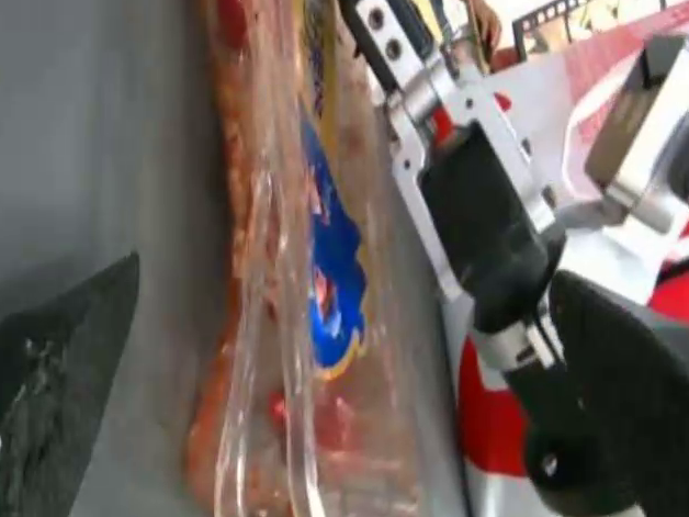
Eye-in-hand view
does the tray @ (x=303, y=333) sit closer to the lens than the point at (x=440, y=402) does
Yes.
What's the depth of the point at (x=411, y=56) in this frame (centimeters)? A rough figure will do. Digits only.
19
In terms of distance from the camera, does the point at (x=528, y=38) exceed the point at (x=653, y=92)?
Yes.
